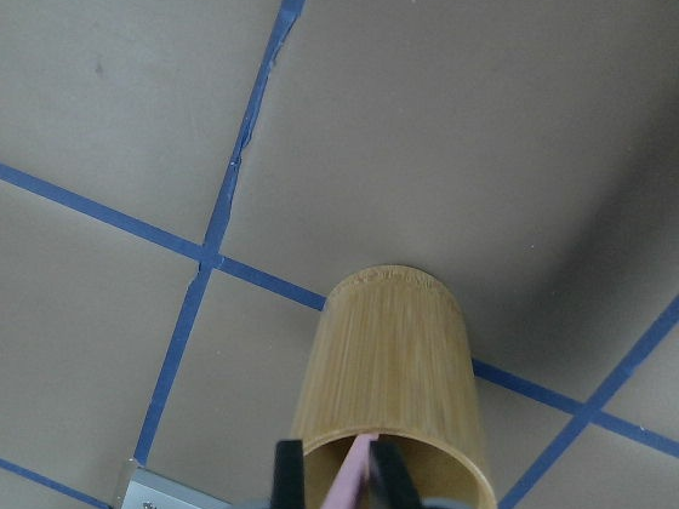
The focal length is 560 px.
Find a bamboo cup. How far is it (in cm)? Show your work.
Location: (389, 369)
Opposite edges: (294, 422), (474, 391)
Size in the image = √((474 - 294)² + (422 - 391)²) = 183 px
True size ≈ 7.7 cm
Distance = focal length × true size / size in the image = 560 × 7.7 / 183 = 23.6 cm
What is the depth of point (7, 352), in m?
0.383
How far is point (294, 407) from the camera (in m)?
0.361
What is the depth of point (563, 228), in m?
0.278
